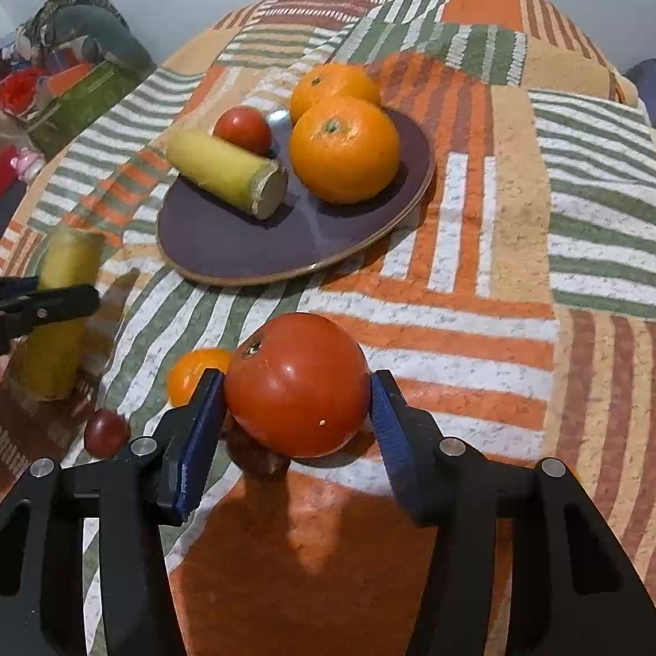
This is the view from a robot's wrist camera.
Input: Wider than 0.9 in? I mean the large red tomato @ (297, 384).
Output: yes
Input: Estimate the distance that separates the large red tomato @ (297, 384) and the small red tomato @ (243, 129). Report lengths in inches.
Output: 8.2 in
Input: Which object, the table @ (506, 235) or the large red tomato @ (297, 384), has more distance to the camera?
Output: the table
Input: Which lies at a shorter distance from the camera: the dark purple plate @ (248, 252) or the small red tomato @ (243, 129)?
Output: the dark purple plate
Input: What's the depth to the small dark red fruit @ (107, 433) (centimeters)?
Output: 14.4 cm
